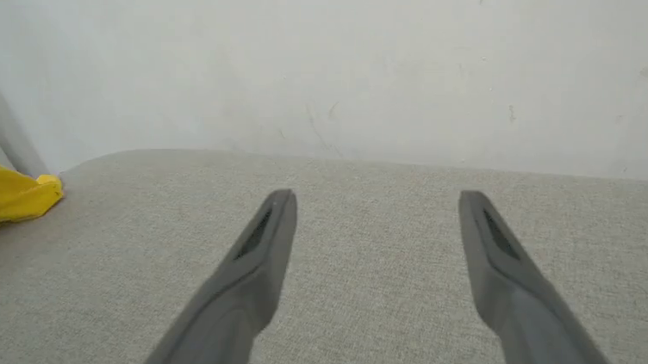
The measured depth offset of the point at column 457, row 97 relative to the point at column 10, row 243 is 6 cm.
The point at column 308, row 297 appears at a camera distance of 25 cm.
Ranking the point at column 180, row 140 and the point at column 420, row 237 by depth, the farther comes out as the point at column 180, row 140.
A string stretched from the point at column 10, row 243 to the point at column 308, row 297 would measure 30 cm.
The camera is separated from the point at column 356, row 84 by 51 cm.
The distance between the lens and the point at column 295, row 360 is 22 cm.
